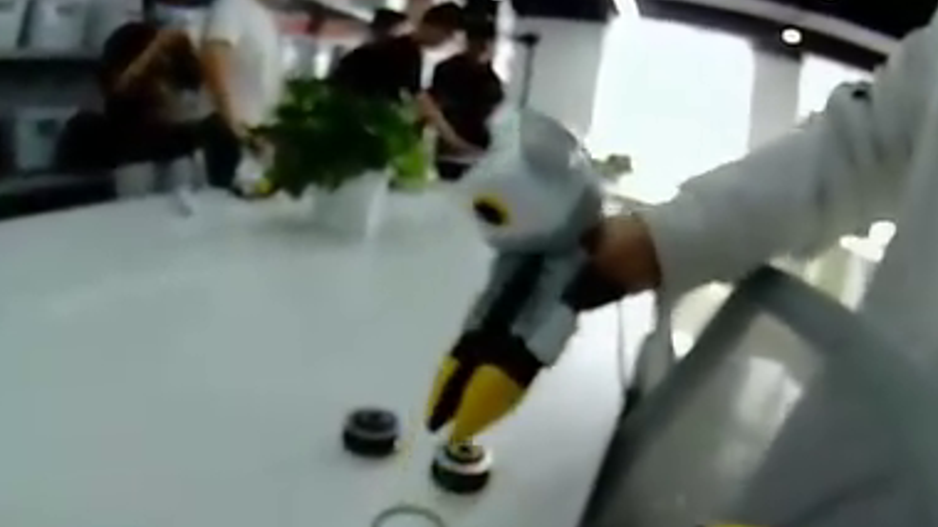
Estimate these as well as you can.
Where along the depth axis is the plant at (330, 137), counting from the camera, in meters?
0.930 meters.
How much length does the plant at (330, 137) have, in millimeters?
283 millimeters.
